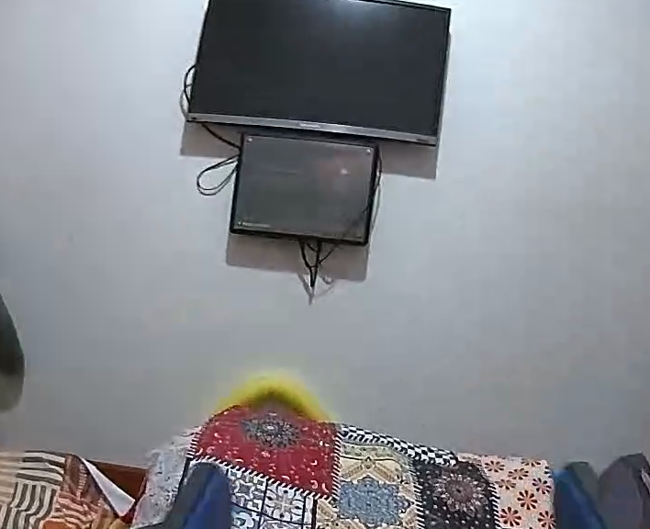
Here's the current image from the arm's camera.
Q1. Say the depth of the point at (318,17). Give it in metres. Leave out the unit.
A1. 1.56

Q2. Give me the depth of the point at (396,290). Give it in metres. Leave out the unit.
A2. 1.66

Q3. How far from the camera would you say the point at (74,170) is, in metres? Leave out the unit.
A3. 1.65

Q4. Seen from the camera, which is farther off, the point at (78,479) or the point at (604,223)?
A4. point at (604,223)

Q5. Tell me the distance between the camera and the point at (26,394). Give it in metres. Leave out the unit.
A5. 1.68

